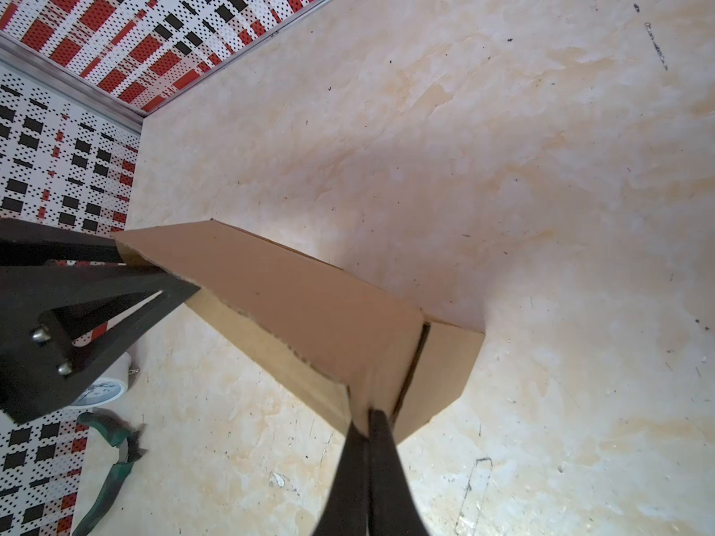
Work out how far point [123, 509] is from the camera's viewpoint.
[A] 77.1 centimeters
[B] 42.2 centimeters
[B] 42.2 centimeters
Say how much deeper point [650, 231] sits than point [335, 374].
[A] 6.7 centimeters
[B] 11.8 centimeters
[B] 11.8 centimeters
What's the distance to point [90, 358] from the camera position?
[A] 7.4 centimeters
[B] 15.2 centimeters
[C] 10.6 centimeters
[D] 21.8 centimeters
[B] 15.2 centimeters
